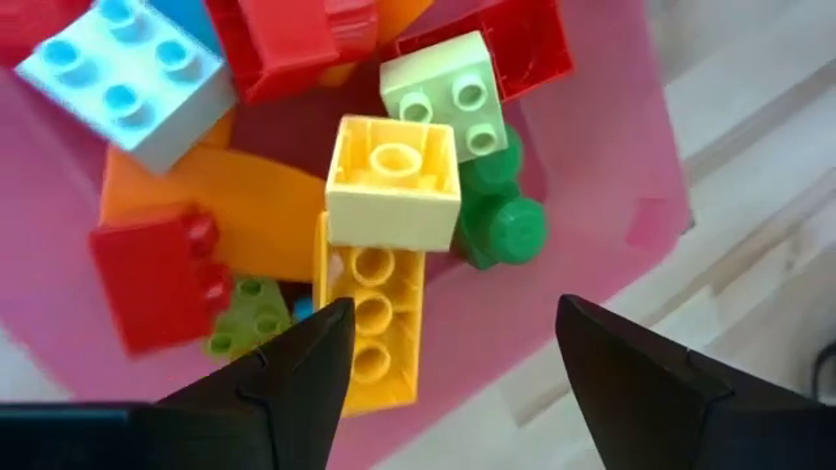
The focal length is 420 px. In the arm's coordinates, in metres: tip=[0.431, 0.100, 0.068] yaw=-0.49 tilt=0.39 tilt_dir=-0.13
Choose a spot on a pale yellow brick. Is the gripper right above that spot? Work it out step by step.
Pale yellow brick: at (393, 184)
Spot straight below the gripper: (423, 282)
Error right in the image ≈ -0.015 m
Error up in the image ≈ 0.033 m
Image right, in the arm's axes = (cos(yaw), sin(yaw)) = (cos(-0.49), sin(-0.49)) = (0.882, -0.471)
Image up, in the arm's axes = (-sin(yaw), cos(yaw)) = (0.471, 0.882)
Move = error right * image right + error up * image up = -0.015 * (0.882, -0.471) + 0.033 * (0.471, 0.882) = (0.002, 0.036) m
Target = tip + move = (0.431, 0.100) + (0.002, 0.036) = (0.433, 0.136) m
Length of the move = sqrt(0.002^2 + 0.036^2) = 0.036 m
Lined up (within 0.02 m)? 0.036 >= 0.02, so no
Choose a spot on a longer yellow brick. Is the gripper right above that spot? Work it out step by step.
Longer yellow brick: at (369, 313)
Spot straight below the gripper: (423, 282)
Error right in the image ≈ -0.018 m
Error up in the image ≈ -0.009 m
Image right, in the arm's axes = (cos(yaw), sin(yaw)) = (cos(-0.49), sin(-0.49)) = (0.882, -0.471)
Image up, in the arm's axes = (-sin(yaw), cos(yaw)) = (0.471, 0.882)
Move = error right * image right + error up * image up = -0.018 * (0.882, -0.471) + (-0.009) * (0.471, 0.882) = (-0.020, 0.001) m
Target = tip + move = (0.431, 0.100) + (-0.020, 0.001) = (0.411, 0.101) m
Length of the move = sqrt((-0.020)^2 + 0.001^2) = 0.02002 m
Lined up (within 0.02 m)? 0.02002 >= 0.02, so no
